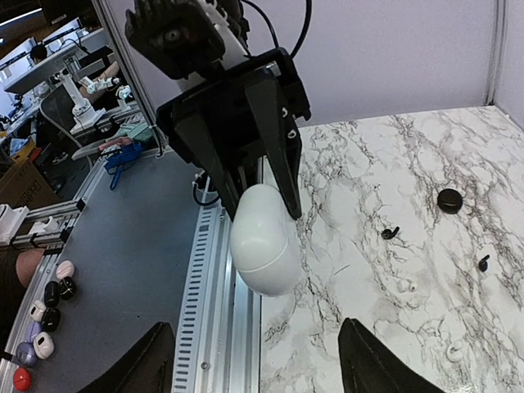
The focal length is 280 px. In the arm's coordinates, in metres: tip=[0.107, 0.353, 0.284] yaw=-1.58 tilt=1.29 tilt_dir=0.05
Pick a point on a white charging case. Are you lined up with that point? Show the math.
White charging case: at (264, 246)
Where the gripper would land, going straight down: below the picture
Offset right in the picture ≈ 0.006 m
Offset up in the picture ≈ 0.031 m
Picture right, in the arm's axes = (cos(yaw), sin(yaw)) = (cos(-1.58), sin(-1.58)) = (-0.009, -1.000)
Picture up, in the arm's axes = (-sin(yaw), cos(yaw)) = (1.000, -0.009)
Move = offset right × picture right + offset up × picture up = 0.006 × (-0.009, -1.000) + 0.031 × (1.000, -0.009) = (0.031, -0.006) m
Target = tip + move = (0.107, 0.353) + (0.031, -0.006) = (0.138, 0.347) m
Distance to move = √(0.031² + (-0.006)²) = 0.032 m
Lined up (within 0.02 m)? 0.032 ≥ 0.02, so no
